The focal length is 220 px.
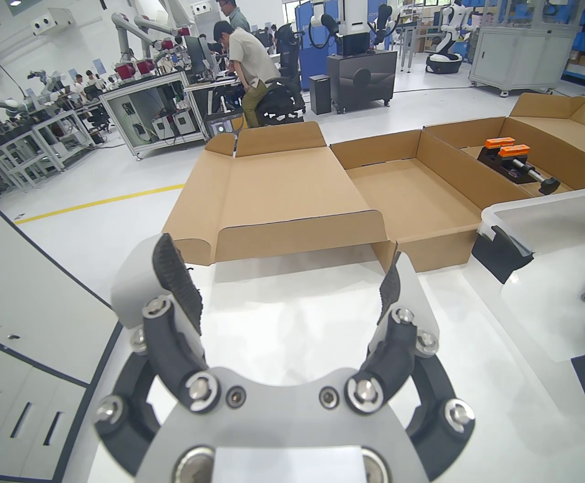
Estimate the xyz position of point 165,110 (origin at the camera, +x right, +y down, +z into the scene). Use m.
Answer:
(-1.679, -1.889, 2.958)

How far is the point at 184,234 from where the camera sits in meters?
0.249

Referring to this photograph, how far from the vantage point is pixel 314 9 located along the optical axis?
2.530m

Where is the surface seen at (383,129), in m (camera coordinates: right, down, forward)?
(1.180, -1.372, 2.551)

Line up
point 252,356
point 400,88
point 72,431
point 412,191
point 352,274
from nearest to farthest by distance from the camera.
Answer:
point 252,356 → point 352,274 → point 412,191 → point 72,431 → point 400,88

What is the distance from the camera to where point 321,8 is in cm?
249.4

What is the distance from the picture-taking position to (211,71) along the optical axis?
258.8 centimetres

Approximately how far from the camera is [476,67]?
3086 mm

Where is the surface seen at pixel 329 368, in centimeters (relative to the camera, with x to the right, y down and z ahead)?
(4.7, 13.1, 22.7)

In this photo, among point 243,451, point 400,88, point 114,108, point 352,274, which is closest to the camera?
point 243,451

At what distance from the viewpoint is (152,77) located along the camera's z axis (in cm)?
251.9

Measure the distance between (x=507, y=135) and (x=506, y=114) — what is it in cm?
317.7

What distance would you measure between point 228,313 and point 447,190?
0.448m

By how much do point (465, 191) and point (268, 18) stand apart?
738.8 centimetres

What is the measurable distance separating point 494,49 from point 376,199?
15.006 ft

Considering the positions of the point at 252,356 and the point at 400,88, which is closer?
the point at 252,356

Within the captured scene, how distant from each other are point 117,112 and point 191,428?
3.731m

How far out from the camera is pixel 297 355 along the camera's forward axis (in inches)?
9.50

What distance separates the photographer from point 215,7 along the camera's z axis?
16.572 ft

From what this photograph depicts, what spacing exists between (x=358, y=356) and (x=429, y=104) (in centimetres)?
386.9

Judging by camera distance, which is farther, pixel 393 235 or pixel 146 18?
pixel 146 18

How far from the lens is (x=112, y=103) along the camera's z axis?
2551 millimetres

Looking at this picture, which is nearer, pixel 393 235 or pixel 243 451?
pixel 243 451
